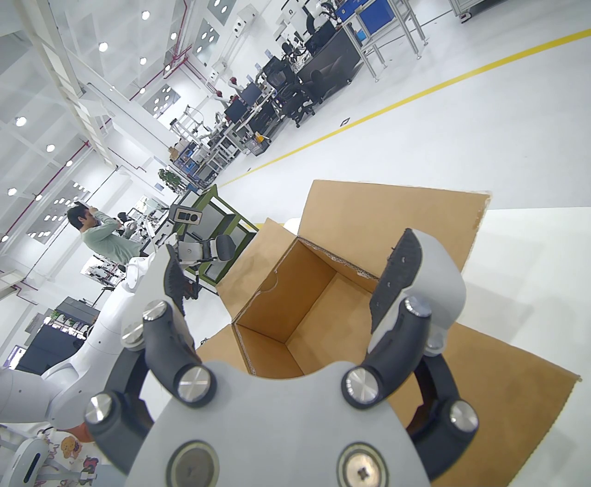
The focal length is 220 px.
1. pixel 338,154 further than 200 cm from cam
yep
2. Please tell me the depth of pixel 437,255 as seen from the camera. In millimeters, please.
84 mm
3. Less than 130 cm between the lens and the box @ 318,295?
yep
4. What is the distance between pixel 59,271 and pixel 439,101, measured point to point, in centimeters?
754.3 cm
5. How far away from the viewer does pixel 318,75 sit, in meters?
3.794 m
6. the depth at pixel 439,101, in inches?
70.6 in
